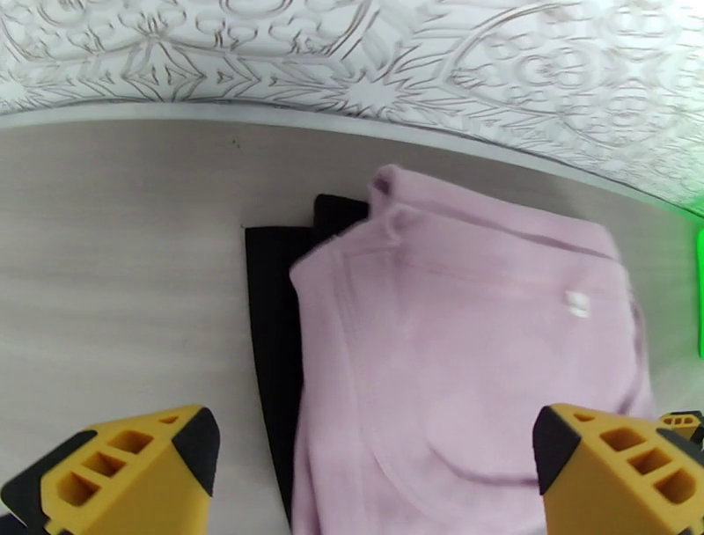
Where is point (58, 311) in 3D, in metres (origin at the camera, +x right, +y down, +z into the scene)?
(-0.151, 0.026, 0.129)

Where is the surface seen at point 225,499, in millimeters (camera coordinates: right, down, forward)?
(-71, 122, 145)

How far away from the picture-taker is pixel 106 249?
0.469 ft

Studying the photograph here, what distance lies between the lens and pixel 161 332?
0.15 meters

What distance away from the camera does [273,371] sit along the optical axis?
0.16m

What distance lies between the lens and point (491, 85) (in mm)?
178

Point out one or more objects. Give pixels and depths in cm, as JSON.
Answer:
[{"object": "pink shirt", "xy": [466, 352], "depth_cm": 16.3}, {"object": "black garment", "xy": [269, 299], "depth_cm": 16.5}]

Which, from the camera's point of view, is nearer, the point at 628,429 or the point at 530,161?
the point at 628,429

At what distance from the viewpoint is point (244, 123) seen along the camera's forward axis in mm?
177

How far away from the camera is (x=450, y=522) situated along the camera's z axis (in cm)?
15.1

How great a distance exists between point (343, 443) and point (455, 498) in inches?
2.83

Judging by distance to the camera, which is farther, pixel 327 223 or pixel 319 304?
pixel 327 223

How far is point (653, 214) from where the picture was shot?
324 millimetres

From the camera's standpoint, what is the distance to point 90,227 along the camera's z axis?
14.1 cm

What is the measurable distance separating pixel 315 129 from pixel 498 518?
24.2cm

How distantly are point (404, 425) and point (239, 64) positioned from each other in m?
0.19

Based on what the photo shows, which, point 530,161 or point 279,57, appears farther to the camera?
point 530,161

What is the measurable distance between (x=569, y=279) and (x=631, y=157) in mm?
163
